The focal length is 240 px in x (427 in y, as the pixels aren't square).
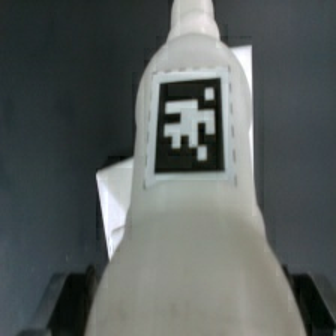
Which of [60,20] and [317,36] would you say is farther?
[317,36]

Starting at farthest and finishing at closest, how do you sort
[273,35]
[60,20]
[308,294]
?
1. [273,35]
2. [60,20]
3. [308,294]

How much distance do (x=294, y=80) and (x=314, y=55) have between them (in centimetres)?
2.1

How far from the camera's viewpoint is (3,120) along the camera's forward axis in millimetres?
182

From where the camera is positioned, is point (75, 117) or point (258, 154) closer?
point (75, 117)

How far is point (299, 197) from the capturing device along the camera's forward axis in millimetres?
217

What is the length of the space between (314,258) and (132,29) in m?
0.202

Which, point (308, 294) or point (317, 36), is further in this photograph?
point (317, 36)

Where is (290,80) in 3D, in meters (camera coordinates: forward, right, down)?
(0.207, 0.104, -0.042)

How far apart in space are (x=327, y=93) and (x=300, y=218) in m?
0.067

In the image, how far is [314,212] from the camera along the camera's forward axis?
0.220 meters

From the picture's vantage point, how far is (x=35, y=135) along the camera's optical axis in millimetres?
186

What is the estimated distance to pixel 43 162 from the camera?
7.39 inches

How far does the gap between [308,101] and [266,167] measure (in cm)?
5.0

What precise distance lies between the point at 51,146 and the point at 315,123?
0.740 ft

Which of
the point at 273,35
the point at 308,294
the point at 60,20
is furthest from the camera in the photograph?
the point at 273,35

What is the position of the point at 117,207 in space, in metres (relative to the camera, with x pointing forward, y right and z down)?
(0.186, -0.041, 0.019)

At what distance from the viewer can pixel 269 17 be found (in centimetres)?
20.1

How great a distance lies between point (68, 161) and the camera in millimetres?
190

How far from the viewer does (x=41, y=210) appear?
0.624 feet

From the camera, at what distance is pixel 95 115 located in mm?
190

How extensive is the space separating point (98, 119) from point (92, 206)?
4.0 cm

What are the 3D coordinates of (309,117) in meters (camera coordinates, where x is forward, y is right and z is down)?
(0.212, 0.124, -0.024)
